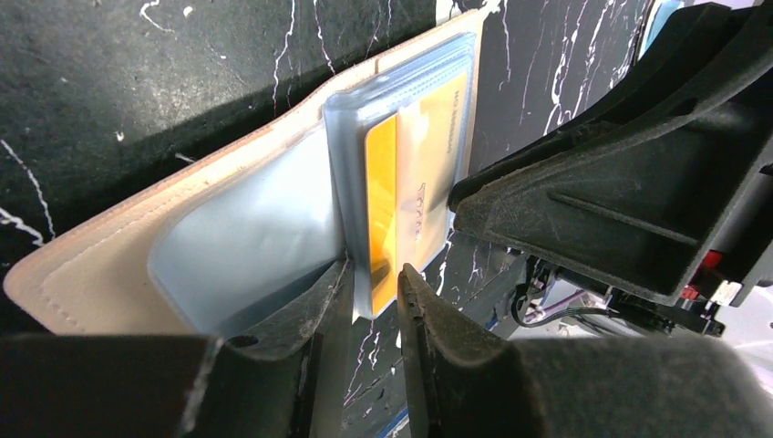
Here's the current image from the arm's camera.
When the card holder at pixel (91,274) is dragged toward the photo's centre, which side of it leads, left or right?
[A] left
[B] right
[B] right
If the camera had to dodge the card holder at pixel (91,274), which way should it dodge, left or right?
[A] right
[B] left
[A] right
